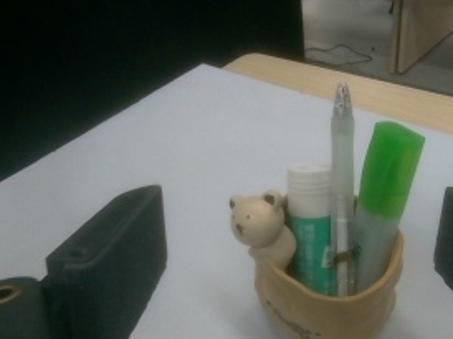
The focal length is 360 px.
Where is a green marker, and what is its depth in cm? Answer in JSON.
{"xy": [395, 148], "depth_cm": 15.6}
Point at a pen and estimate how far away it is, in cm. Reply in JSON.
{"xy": [341, 119], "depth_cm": 16.9}
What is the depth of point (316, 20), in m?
2.457
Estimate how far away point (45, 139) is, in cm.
70.1
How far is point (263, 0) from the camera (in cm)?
108.8
